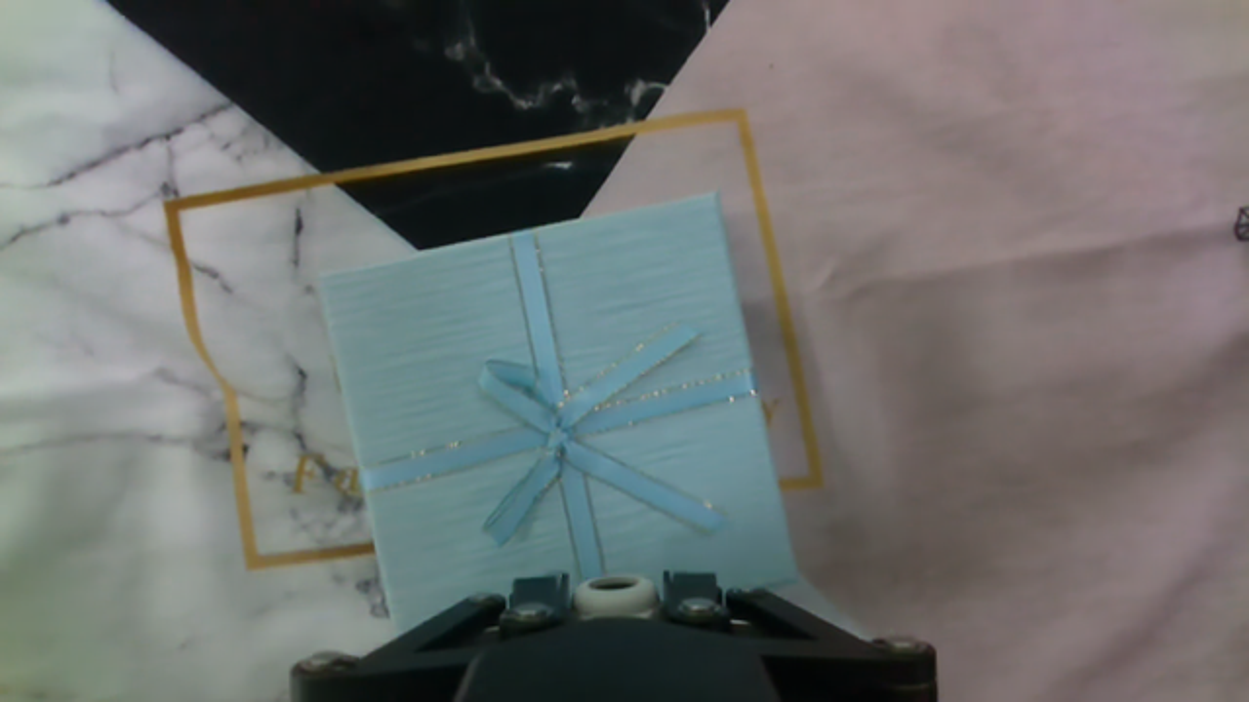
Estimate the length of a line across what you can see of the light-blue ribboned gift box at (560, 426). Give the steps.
True span ≈ 15.2 cm
Endpoints: (361, 468), (751, 386)
Span in the image = sqrt((751 - 361)^2 + (468 - 386)^2) = 399 px
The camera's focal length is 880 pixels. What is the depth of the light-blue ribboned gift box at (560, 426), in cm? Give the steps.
Depth = focal length * true span / span in the image = 880 * 15.2 / 399 = 33.5 cm
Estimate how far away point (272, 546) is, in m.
0.390
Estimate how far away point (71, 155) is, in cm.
38.1
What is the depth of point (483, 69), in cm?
39.3
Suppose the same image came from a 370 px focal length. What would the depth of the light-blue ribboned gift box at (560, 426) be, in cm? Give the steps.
Depth = focal length * true span / span in the image = 370 * 15.2 / 399 = 14.1 cm
